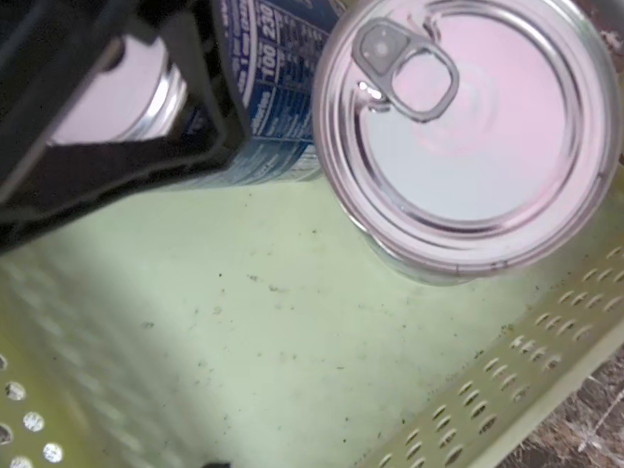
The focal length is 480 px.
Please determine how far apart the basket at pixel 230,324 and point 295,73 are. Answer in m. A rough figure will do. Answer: 0.13 meters
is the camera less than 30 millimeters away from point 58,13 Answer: No
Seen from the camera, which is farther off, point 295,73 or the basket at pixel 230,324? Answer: The basket at pixel 230,324
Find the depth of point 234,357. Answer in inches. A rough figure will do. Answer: 10 inches
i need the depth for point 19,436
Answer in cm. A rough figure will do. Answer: 23 centimeters
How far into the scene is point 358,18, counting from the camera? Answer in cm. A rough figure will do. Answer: 14 centimeters
